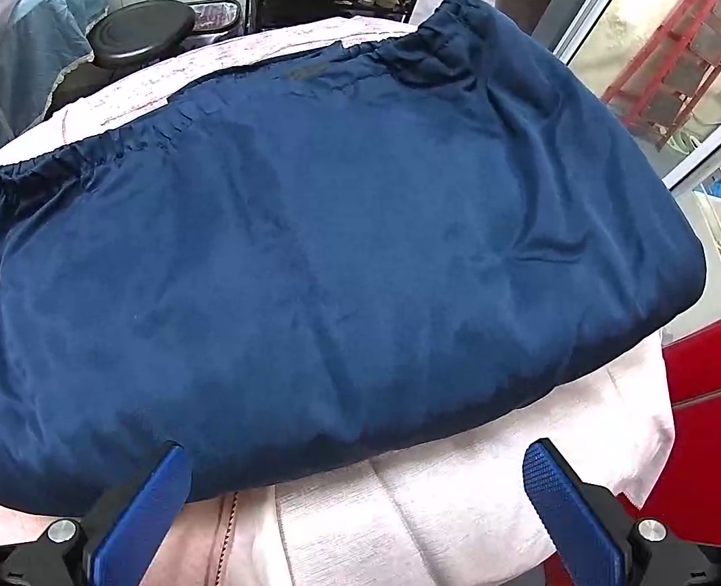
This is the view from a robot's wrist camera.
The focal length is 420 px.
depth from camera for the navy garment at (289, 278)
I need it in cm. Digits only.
21.3
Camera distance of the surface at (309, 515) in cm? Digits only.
27.7
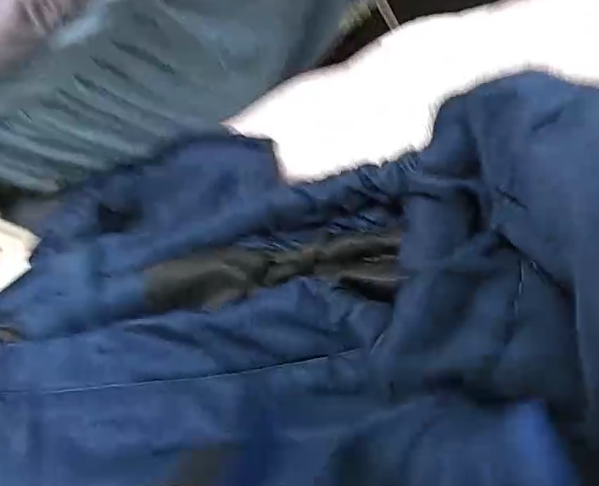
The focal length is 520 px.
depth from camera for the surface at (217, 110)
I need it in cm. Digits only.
106.7
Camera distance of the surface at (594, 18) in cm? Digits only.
20.8
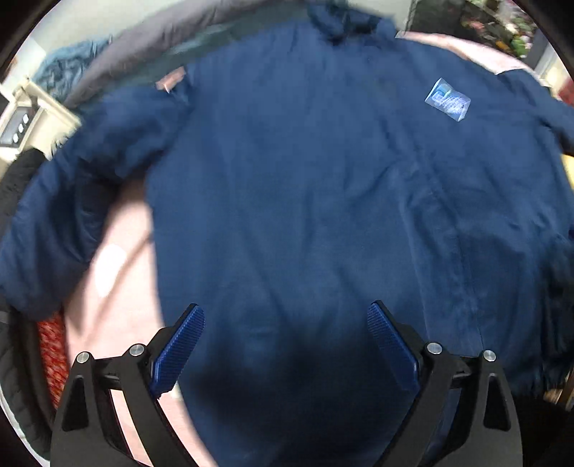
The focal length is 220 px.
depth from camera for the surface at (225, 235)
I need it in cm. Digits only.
16.3
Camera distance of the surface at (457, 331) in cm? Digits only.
14.0
